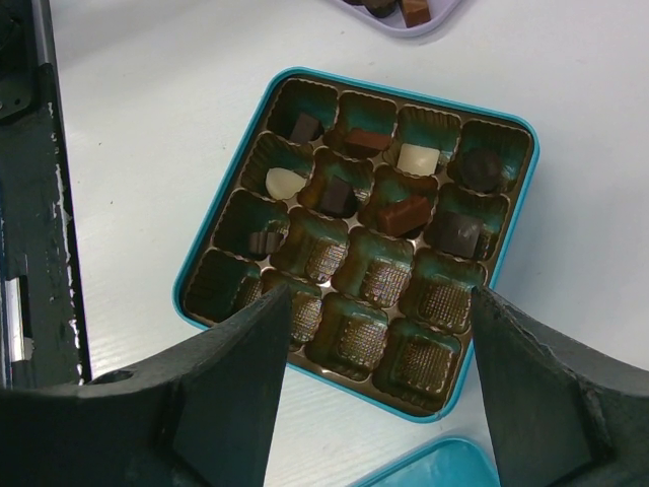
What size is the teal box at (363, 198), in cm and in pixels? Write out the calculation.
Physical span: about 18.2 cm
Endpoints: (305, 372), (400, 91)
Span in the image = sqrt((400 - 305)^2 + (372 - 91)^2) = 297 px
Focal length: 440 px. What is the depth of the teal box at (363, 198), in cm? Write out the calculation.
Distance = focal length * physical span / span in the image = 440 * 18.2 / 297 = 27.0 cm
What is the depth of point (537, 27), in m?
0.337
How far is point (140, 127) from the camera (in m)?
0.381
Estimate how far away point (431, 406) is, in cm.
24.4
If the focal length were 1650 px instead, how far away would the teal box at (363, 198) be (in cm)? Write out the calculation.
Distance = focal length * physical span / span in the image = 1650 * 18.2 / 297 = 101.1 cm
